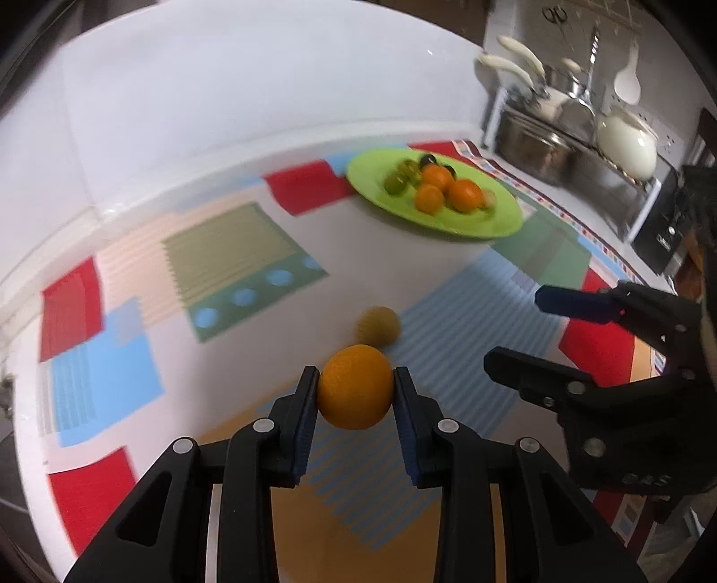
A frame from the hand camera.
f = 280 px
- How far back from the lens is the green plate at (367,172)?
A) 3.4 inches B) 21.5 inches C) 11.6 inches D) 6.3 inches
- C) 11.6 inches
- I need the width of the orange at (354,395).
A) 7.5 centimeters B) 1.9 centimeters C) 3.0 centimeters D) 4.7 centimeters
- C) 3.0 centimeters
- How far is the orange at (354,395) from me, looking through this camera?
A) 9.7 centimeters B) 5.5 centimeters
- A) 9.7 centimeters
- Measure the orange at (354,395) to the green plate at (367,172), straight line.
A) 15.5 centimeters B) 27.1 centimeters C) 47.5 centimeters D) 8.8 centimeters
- B) 27.1 centimeters
